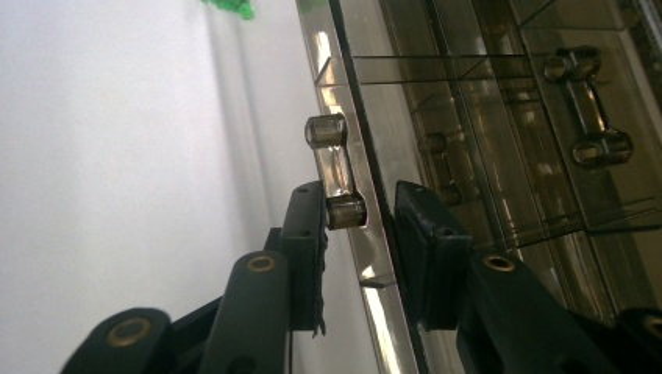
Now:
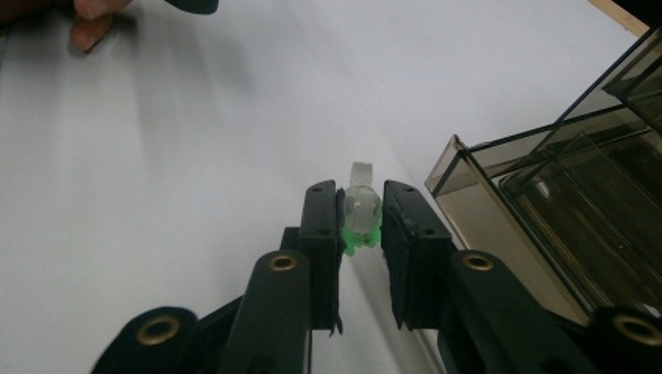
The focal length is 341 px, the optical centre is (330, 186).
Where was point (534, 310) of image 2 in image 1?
on the gripper
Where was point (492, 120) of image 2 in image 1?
out of view
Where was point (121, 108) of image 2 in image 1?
out of view
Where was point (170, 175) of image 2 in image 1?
out of view
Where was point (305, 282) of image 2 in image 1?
on the gripper
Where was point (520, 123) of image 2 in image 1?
out of view
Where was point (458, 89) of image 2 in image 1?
out of view
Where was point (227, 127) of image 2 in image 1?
out of view
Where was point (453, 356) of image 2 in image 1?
on the gripper
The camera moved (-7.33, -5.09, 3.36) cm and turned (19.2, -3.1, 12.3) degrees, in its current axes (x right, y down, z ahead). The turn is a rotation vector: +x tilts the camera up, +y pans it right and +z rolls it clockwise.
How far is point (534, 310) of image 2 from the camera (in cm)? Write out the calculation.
Same point in image 1: it moves with the camera, so can't triangulate
Depth by eye: about 5.5 cm
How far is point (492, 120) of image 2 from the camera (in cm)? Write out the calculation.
Same point in image 1: out of view, so can't triangulate
Depth by eye: about 21.9 cm
